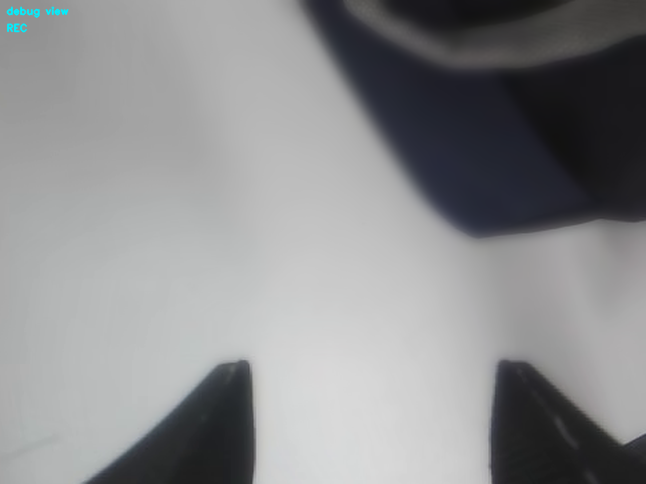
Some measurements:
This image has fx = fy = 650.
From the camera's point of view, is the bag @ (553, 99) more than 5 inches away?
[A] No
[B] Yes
B
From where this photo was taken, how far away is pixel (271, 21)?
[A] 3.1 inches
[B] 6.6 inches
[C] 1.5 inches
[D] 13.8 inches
D
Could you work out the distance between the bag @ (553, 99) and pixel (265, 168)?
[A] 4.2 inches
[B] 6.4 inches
B
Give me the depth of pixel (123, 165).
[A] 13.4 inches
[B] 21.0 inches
A
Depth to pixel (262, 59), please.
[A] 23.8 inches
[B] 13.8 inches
B
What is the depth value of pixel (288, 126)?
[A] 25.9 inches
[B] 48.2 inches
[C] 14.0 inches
C
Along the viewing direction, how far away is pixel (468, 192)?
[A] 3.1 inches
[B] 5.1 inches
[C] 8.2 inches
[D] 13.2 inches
D
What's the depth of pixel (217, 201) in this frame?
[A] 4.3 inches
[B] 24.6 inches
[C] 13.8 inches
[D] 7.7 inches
C
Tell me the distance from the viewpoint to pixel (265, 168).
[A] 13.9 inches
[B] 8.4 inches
A
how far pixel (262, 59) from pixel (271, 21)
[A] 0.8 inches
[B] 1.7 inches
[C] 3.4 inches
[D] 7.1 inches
A
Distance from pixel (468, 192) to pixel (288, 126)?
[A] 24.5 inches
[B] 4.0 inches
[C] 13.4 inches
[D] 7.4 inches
B
